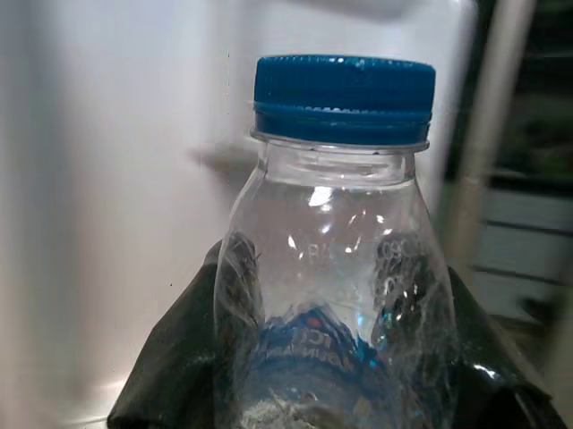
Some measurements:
Q1. What distance is there between the blue cap seen at (344, 86) and pixel (98, 155)? Use inches.
A1. Around 7.8in, point to point.

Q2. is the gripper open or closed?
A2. it looks closed around the bottle, with a dark finger on each side.

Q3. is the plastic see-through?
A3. yes, it's clear plastic

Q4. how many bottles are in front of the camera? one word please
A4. one

